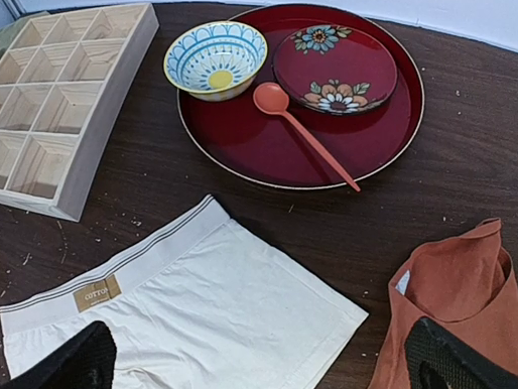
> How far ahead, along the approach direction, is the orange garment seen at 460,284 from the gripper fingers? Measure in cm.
14.2 centimeters.
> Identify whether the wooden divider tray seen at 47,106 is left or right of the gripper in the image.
Left.
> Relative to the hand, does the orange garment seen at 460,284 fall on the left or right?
Right.
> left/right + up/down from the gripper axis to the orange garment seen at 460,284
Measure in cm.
Right by 19.4 centimeters; down by 12.9 centimeters.
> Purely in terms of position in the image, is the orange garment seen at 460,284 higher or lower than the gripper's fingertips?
Higher.
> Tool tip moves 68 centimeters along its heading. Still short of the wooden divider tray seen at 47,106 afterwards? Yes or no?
No.
